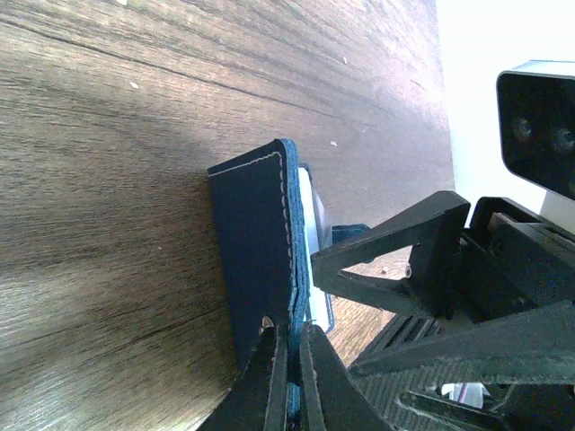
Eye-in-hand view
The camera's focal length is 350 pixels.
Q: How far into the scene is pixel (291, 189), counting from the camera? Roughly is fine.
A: Approximately 8 centimetres.
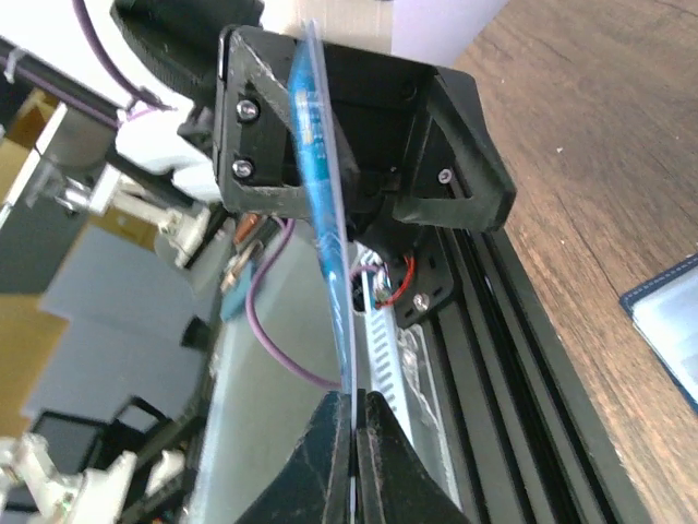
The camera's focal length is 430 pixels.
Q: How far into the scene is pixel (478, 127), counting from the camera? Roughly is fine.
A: Approximately 14 centimetres.
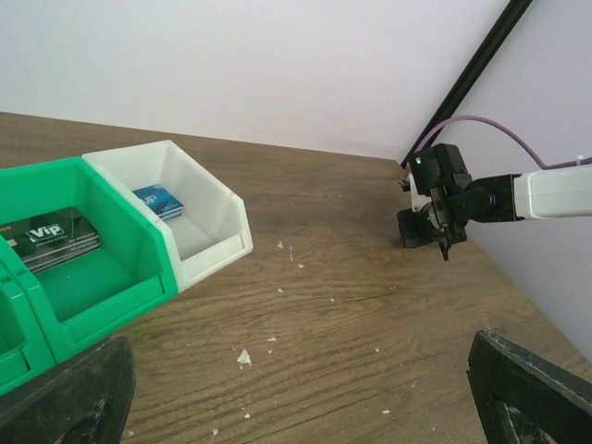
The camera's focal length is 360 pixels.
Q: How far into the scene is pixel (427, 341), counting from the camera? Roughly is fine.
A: Approximately 51 centimetres.
